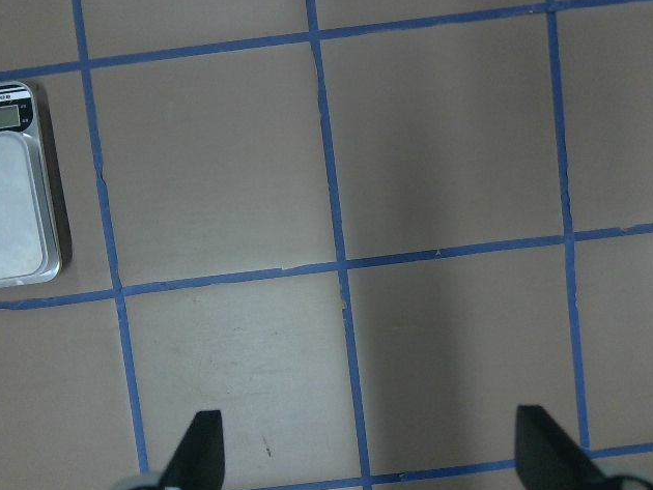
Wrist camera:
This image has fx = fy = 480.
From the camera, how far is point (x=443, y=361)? Relative to the camera, point (x=443, y=361) sits at a depth of 0.518 m.
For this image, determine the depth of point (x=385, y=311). The camera sees point (x=385, y=311) at a depth of 0.516 m.
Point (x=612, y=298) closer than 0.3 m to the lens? No.
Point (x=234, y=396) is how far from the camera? The photo places point (x=234, y=396) at a depth of 0.524 m.
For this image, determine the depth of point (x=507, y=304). The scene depth at point (x=507, y=304) is 0.514 m.
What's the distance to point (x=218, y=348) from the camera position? By my estimate, point (x=218, y=348) is 0.521 m from the camera.
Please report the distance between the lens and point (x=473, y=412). Point (x=473, y=412) appears at a camera distance of 0.521 m.
